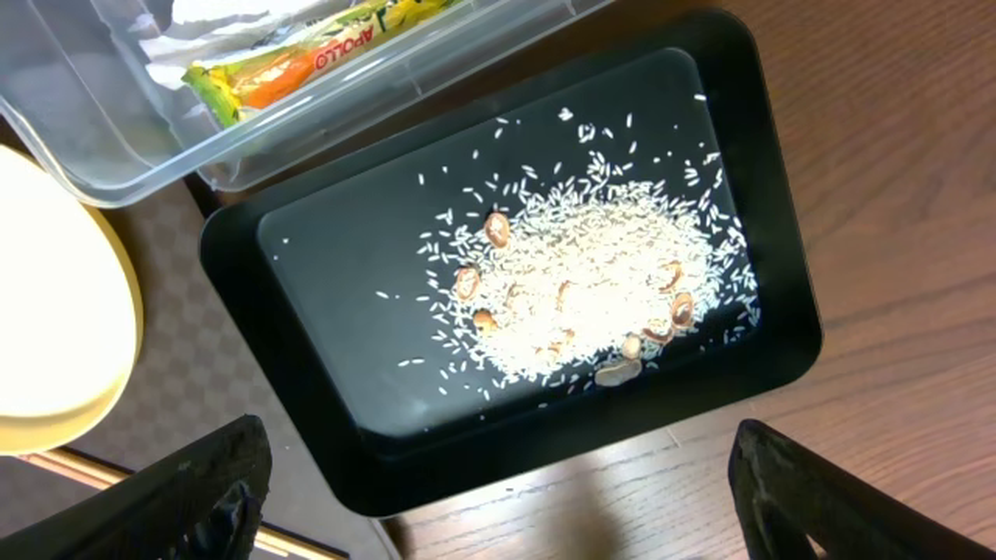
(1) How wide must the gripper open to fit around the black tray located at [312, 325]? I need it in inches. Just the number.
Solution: 10.7
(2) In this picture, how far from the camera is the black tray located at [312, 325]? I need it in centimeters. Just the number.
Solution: 29.1
